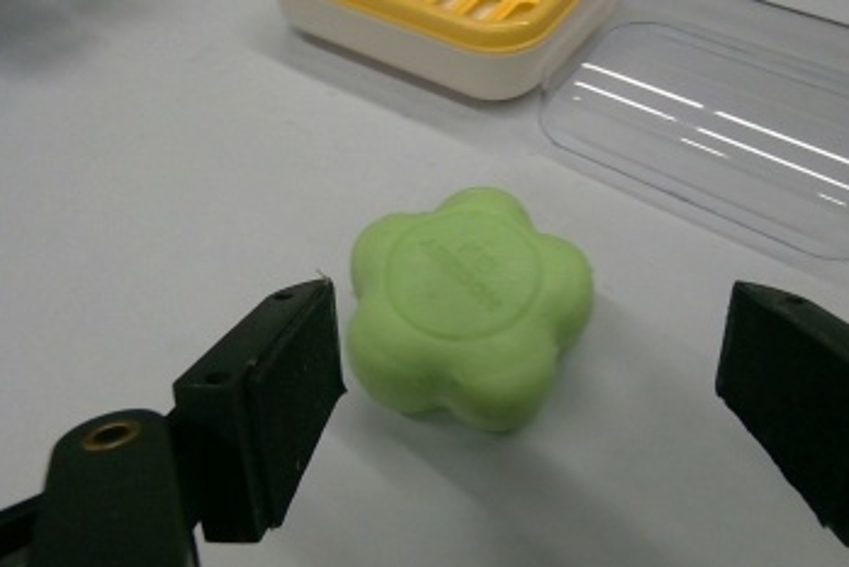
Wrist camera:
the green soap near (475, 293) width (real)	59 mm.
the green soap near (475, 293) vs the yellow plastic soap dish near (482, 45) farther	The yellow plastic soap dish.
